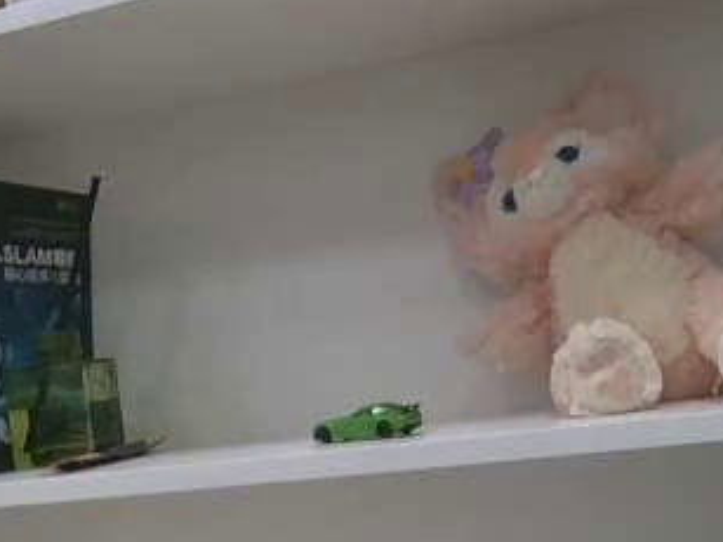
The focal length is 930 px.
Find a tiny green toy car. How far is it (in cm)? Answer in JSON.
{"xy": [366, 420], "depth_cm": 65.9}
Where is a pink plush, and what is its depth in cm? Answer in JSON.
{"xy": [620, 269], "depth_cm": 67.6}
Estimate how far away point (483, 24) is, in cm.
76.2
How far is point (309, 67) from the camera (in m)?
0.82
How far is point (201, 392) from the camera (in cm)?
89.9
